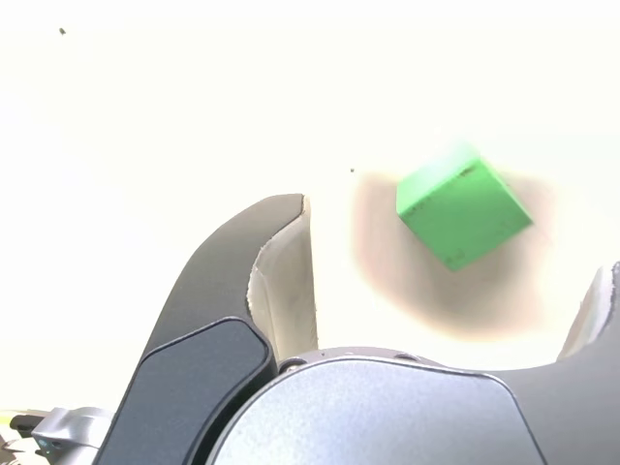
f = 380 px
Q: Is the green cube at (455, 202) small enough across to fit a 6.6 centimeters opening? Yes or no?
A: yes
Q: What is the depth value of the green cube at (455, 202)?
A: about 6.2 inches
